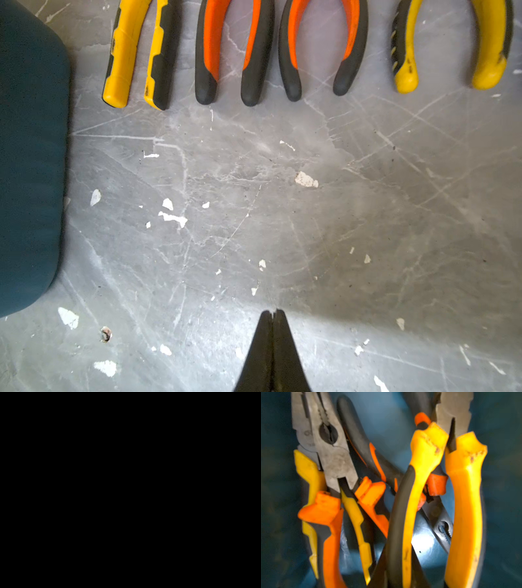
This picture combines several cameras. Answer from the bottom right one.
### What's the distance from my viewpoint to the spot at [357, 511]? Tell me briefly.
Somewhere near 3.3 inches.

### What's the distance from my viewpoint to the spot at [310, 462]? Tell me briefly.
Somewhere near 3.0 inches.

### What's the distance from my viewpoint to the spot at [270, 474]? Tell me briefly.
Somewhere near 3.3 inches.

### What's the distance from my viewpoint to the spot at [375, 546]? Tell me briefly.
Somewhere near 4.3 inches.

